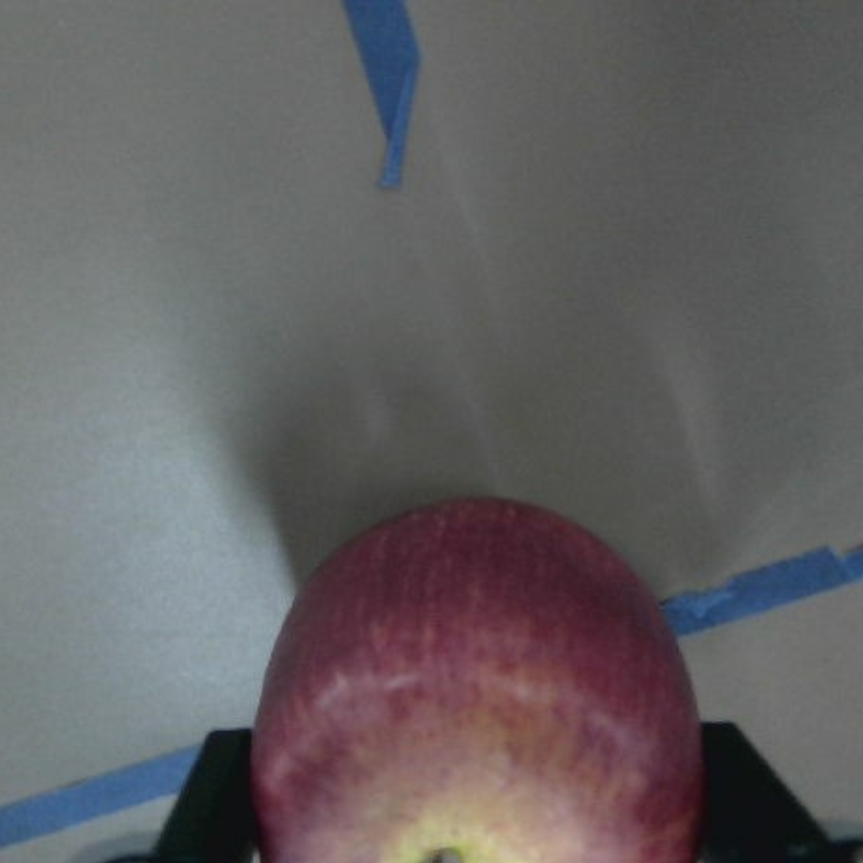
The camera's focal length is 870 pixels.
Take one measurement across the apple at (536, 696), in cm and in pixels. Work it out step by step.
Actual size ~ 6.9 cm
Opposite edges: (261, 696), (692, 696)
Size in the image = 692 - 261 = 431 px
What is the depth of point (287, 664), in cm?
13.9
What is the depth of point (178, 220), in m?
0.154
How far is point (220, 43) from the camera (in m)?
0.146
